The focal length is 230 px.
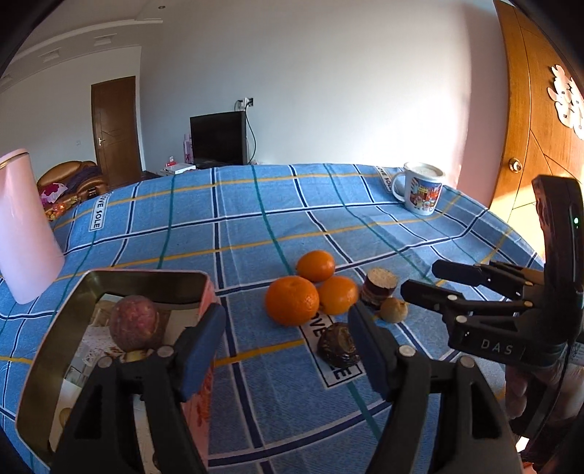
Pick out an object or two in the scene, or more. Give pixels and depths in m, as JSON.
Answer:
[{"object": "dark wrinkled fruit", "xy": [338, 344], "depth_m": 0.152}, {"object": "purple fruit", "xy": [134, 322], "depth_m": 0.130}]

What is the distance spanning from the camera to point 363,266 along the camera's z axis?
0.262 metres

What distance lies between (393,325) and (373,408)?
0.288 ft

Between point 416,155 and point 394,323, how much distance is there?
109.1 centimetres

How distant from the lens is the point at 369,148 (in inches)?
42.83

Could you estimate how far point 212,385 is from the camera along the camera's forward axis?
138mm

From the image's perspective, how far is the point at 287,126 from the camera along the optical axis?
1.355m

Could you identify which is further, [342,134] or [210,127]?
[210,127]

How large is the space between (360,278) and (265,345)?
0.132 metres

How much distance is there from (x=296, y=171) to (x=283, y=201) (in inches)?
3.28

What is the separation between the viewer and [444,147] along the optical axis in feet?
2.669

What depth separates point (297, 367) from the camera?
6.06 inches

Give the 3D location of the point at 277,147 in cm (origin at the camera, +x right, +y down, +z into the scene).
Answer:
(-5.8, -73.6, 148.6)

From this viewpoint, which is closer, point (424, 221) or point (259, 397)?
point (259, 397)

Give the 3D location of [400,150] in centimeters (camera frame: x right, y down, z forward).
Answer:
(60.5, -52.2, 97.9)

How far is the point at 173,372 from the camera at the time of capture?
0.064m

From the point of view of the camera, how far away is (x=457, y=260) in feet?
0.898

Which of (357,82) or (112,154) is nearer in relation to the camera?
(357,82)
